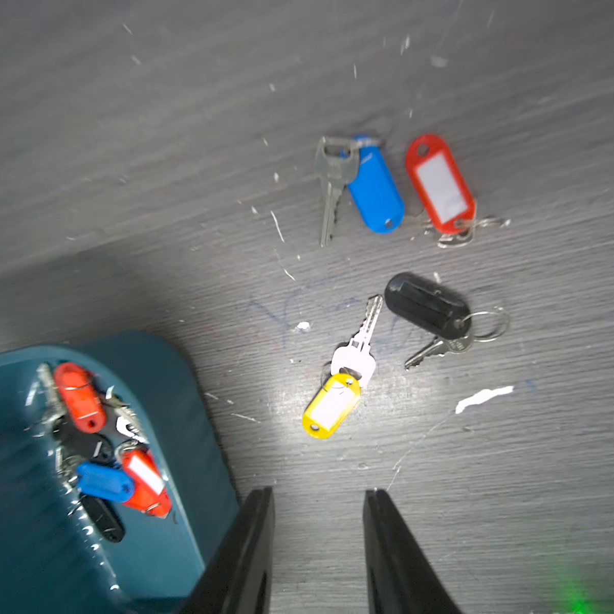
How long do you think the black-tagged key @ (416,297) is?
1.9 inches
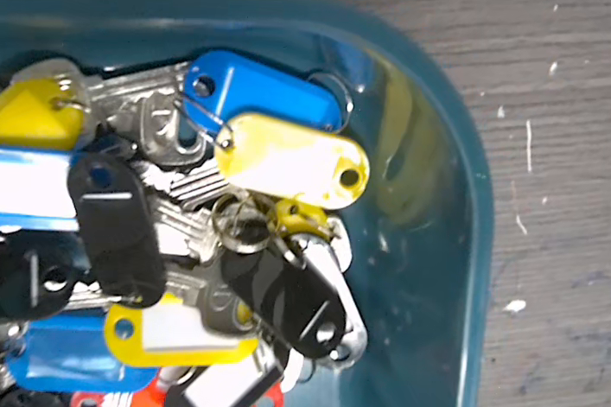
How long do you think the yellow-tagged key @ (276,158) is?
1.8 inches
